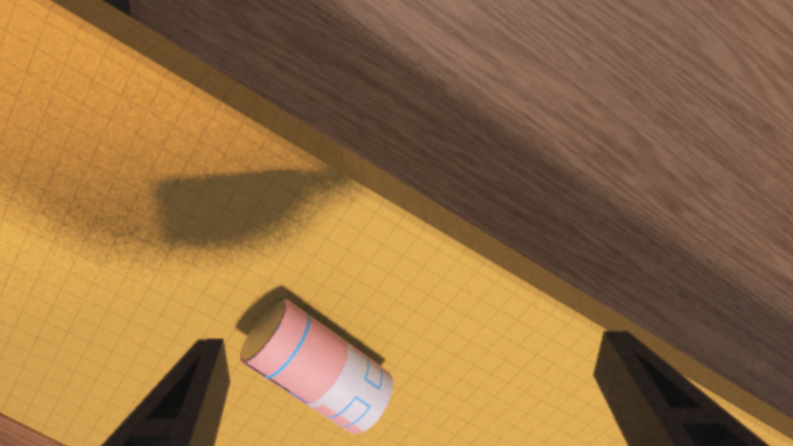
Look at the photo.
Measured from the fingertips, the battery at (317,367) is 9.2 centimeters away.
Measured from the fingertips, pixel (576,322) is 12.8 centimeters away.
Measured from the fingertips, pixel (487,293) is 10.7 centimeters away.
